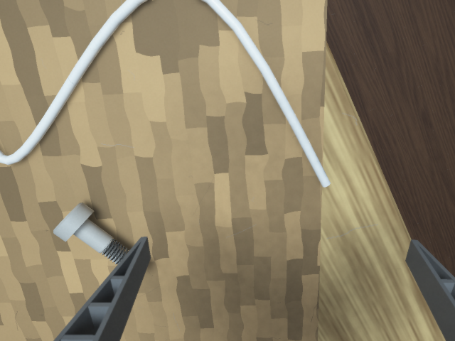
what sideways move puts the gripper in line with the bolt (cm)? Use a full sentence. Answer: The sideways correction needed to align the end effector with the bolt is 10.7 cm to the left.
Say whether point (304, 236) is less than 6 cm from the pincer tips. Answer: nope
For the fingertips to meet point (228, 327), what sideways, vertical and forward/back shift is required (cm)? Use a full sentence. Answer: The three-part move needed to put the fingertips on point (228, 327) is 3.0 cm to the left, 12.3 cm down and 5.9 cm forward.
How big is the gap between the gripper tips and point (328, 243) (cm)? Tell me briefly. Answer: The distance from the fingertips to point (328, 243) is 9.2 cm.
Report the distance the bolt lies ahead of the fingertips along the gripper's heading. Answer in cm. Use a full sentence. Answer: The forward distance from the fingertips along the gripper's pointing direction to the bolt is 5.2 cm.
